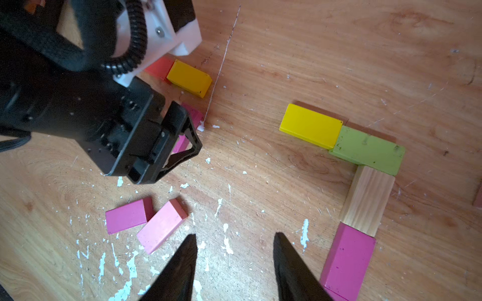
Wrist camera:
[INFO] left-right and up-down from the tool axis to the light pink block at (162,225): 96 mm left, 91 mm down.
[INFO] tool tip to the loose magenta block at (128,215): 197 mm.
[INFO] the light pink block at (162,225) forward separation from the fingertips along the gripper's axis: 88 mm.
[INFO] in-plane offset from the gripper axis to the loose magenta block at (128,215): 146 mm left, 88 mm down.
